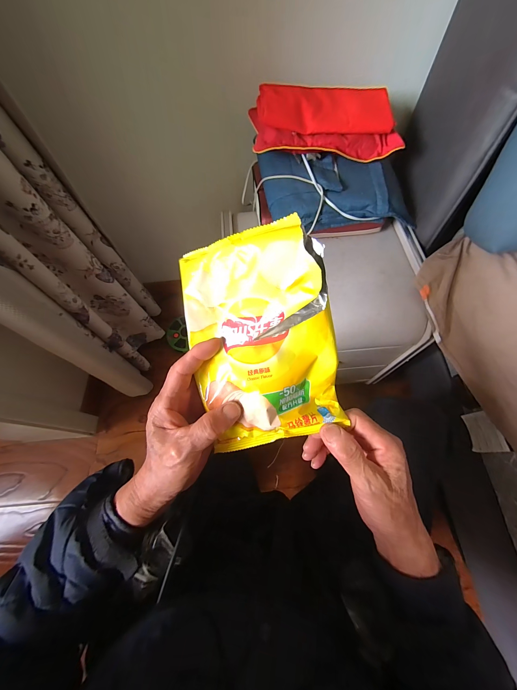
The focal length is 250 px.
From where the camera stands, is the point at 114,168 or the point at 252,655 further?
the point at 114,168

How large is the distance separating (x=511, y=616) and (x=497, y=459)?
308mm

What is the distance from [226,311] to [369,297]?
15.97 inches

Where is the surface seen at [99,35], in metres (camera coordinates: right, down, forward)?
(-0.283, -0.550, 0.447)

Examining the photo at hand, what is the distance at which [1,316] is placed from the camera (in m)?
0.45

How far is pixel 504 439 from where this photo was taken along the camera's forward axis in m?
0.47

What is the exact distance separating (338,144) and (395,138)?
115 mm

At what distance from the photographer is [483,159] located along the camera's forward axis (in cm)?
42.4

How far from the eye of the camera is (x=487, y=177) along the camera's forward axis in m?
0.44

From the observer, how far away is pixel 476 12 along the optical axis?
39.4 centimetres

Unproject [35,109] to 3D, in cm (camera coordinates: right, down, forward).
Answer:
(-38.5, -40.6, 43.5)

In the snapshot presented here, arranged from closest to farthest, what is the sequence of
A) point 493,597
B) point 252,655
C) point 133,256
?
point 252,655, point 493,597, point 133,256

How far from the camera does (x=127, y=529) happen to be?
0.788ft

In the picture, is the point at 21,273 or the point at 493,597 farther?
the point at 493,597

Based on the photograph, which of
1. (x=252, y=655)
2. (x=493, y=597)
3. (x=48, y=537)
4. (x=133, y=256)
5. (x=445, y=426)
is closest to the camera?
(x=252, y=655)

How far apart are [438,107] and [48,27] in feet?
2.28

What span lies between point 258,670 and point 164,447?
186 millimetres

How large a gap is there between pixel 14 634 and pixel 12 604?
0.02 metres

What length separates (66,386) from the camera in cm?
79.9

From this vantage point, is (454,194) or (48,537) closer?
(48,537)

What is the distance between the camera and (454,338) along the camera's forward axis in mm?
523

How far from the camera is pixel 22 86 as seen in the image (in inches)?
16.18

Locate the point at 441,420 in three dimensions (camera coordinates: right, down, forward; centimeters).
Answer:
(29.1, 12.0, 39.9)
